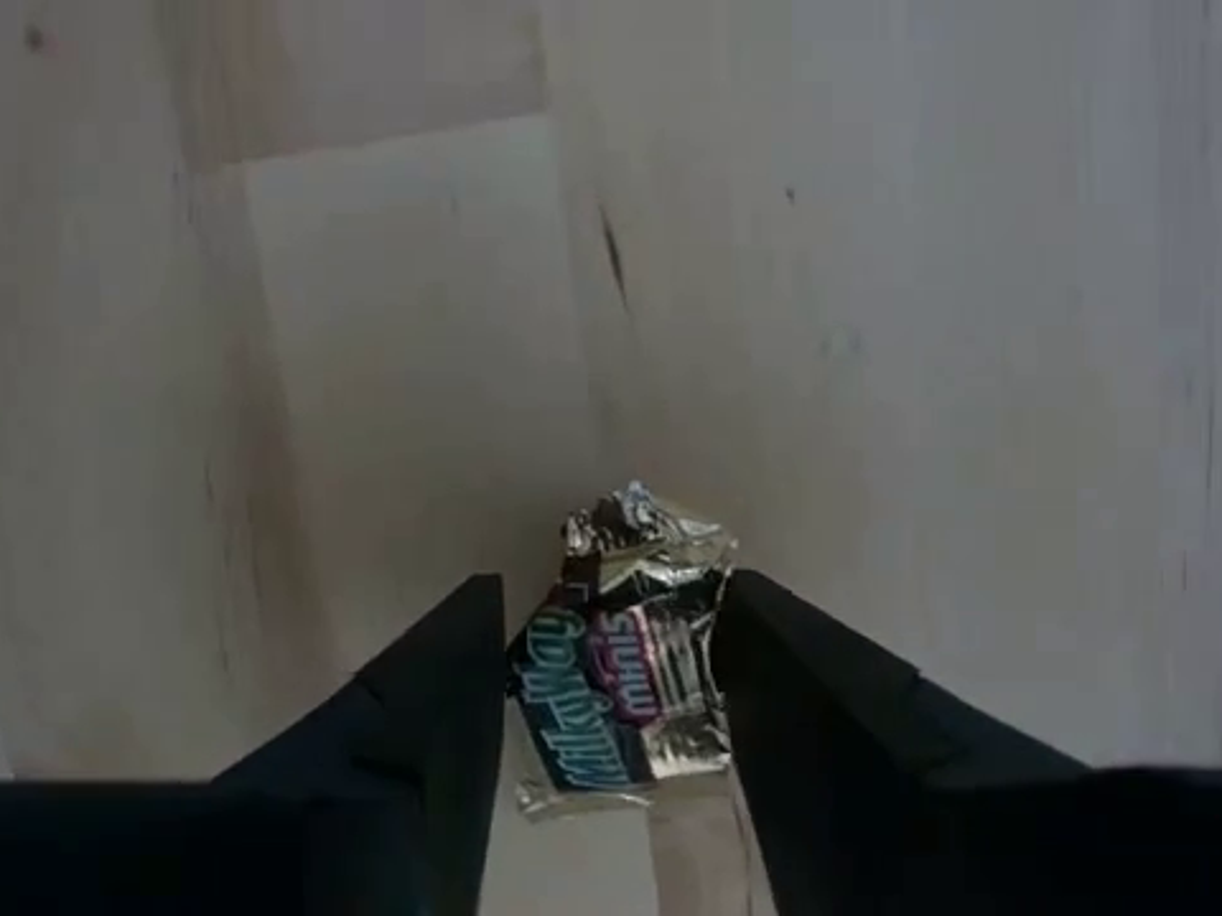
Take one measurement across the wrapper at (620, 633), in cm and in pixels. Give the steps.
Physical size ≈ 4.0 cm
Endpoints: (616, 804), (624, 489)
Apparent size = √((624 - 616)² + (804 - 489)²) = 315 px
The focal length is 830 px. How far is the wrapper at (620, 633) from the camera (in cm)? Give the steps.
Depth = focal length × physical size / apparent size = 830 × 4.0 / 315 = 10.5 cm
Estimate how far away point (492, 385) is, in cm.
11.0
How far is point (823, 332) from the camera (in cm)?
11.0
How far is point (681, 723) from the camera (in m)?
0.10
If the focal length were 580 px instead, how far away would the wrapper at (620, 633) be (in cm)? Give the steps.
Depth = focal length × physical size / apparent size = 580 × 4.0 / 315 = 7.4 cm
